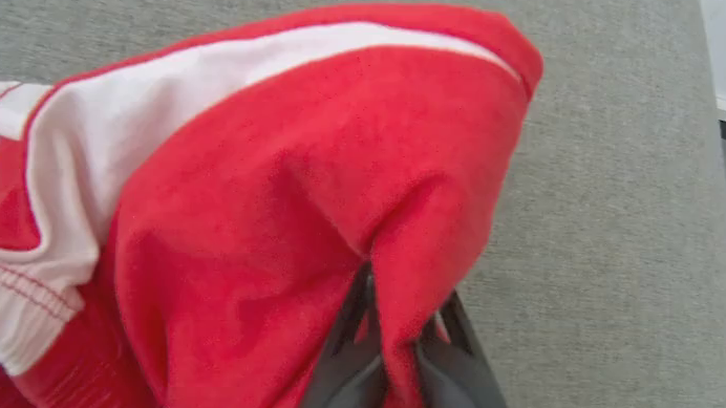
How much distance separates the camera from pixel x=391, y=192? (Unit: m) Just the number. 0.077
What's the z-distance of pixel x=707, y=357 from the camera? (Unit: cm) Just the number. 22.1
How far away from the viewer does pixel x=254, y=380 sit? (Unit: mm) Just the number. 91
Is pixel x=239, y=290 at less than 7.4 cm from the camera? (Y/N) N
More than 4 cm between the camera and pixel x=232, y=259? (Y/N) Y
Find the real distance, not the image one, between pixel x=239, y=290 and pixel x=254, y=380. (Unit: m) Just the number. 0.016
